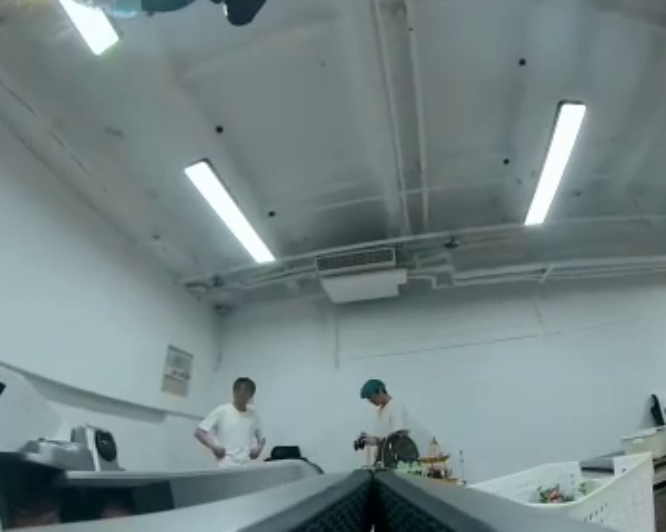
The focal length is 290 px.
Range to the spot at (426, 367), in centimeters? 300.3 centimeters.
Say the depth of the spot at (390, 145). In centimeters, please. 253.6 centimeters.
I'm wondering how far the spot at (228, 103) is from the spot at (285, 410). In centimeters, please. 318.6 centimeters.
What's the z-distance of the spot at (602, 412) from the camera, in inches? 81.4 inches.
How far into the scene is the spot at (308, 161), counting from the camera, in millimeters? 2681 millimeters.
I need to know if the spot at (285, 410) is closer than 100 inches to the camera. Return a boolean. False
